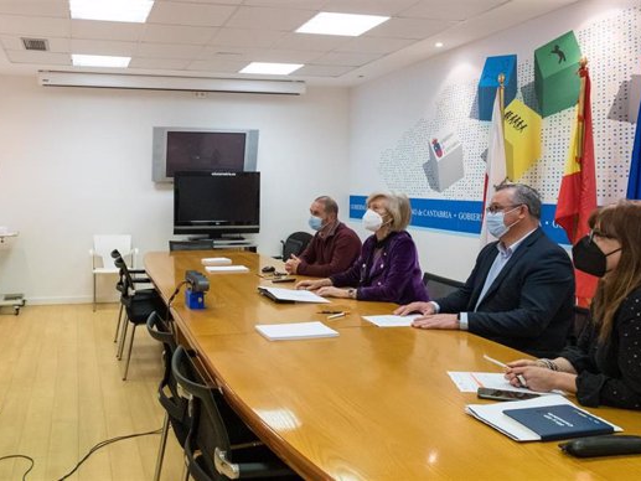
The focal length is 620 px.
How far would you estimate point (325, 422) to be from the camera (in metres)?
1.57

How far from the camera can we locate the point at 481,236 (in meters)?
5.15

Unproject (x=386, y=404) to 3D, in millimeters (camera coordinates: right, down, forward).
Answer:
(179, 450, 1706)

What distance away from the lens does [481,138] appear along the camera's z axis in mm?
5634

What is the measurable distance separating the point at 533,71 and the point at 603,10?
73 cm

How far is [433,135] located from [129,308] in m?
3.51

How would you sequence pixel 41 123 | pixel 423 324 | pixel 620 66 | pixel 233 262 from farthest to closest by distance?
pixel 41 123
pixel 233 262
pixel 620 66
pixel 423 324

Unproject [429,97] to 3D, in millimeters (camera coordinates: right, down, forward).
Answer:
(1128, -1483, 6464)

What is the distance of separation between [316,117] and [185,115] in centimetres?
174

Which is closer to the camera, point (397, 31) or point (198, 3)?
point (198, 3)

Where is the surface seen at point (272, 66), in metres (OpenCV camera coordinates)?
(-0.53, -1.92, 6.82)

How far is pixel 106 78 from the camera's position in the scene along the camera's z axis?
23.4ft

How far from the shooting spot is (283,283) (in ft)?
12.9

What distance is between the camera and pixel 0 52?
5.89 meters

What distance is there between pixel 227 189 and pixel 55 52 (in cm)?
249

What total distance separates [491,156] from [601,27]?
125cm

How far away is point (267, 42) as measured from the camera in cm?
560

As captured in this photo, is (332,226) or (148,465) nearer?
(148,465)

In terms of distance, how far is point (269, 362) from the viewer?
6.85 ft

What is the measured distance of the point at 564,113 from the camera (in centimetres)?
463

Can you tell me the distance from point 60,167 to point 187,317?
5290mm

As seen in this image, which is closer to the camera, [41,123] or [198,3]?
[198,3]

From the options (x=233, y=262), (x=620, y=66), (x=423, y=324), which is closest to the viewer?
(x=423, y=324)
